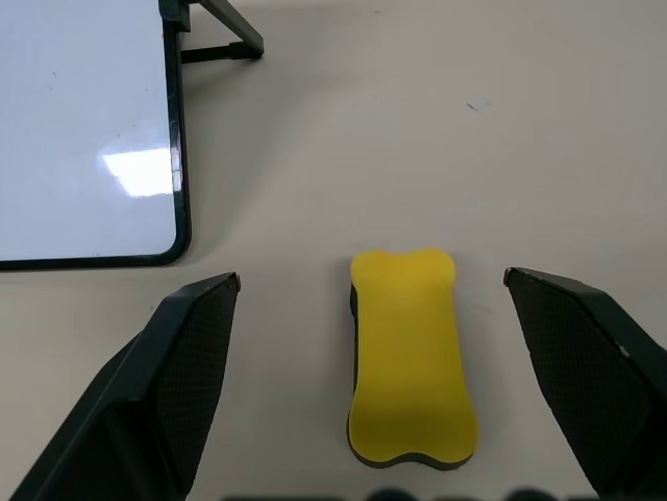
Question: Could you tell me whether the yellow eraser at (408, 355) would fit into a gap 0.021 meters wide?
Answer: Nope

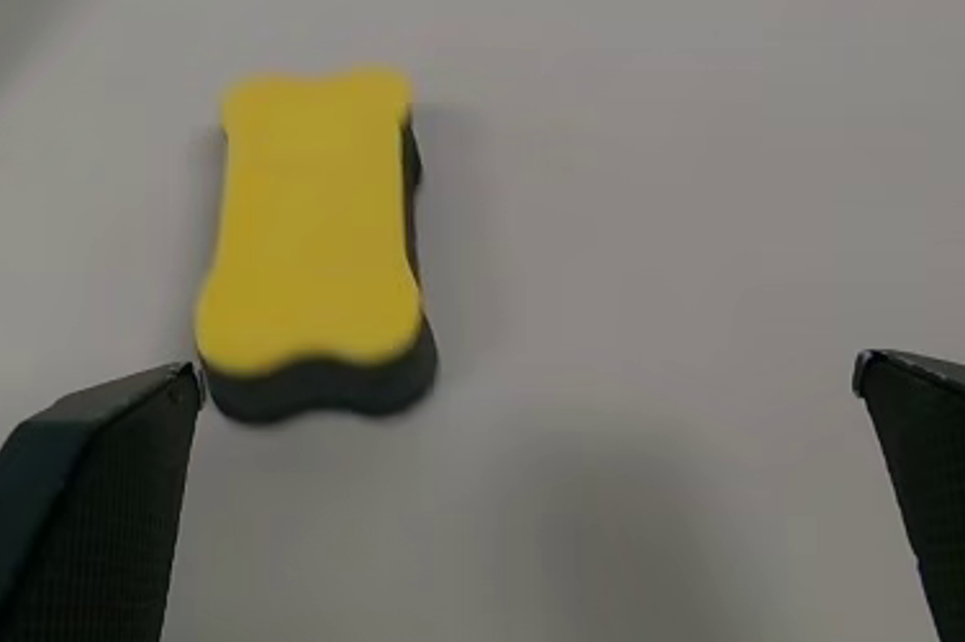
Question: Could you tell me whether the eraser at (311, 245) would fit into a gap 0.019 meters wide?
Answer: Nope

